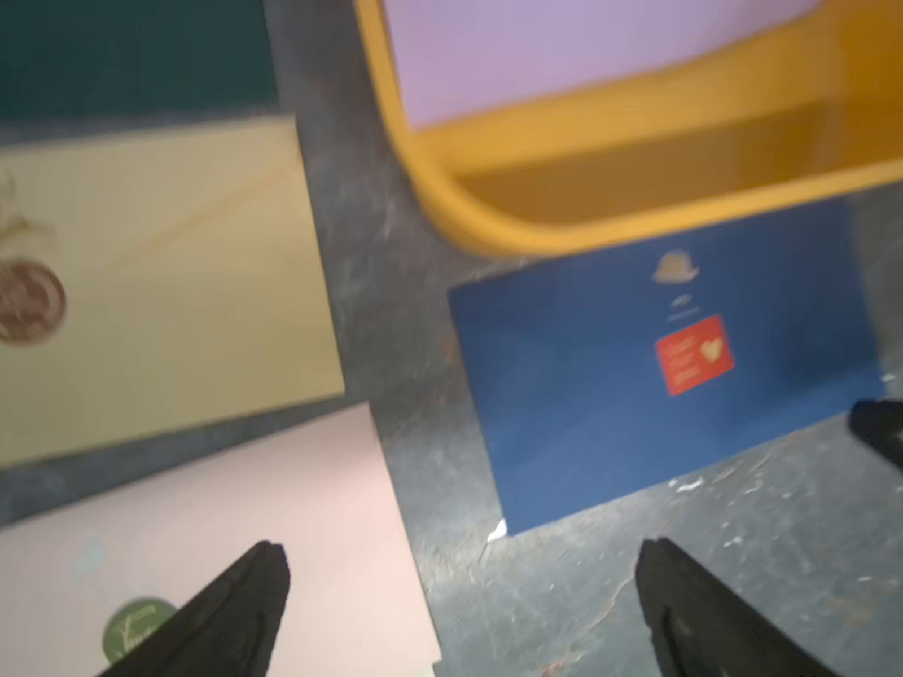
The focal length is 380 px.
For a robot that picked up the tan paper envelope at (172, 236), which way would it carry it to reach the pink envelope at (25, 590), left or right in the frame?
Left
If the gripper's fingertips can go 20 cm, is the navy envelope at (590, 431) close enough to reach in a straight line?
Yes
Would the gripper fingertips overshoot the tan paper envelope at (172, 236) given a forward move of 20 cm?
Yes
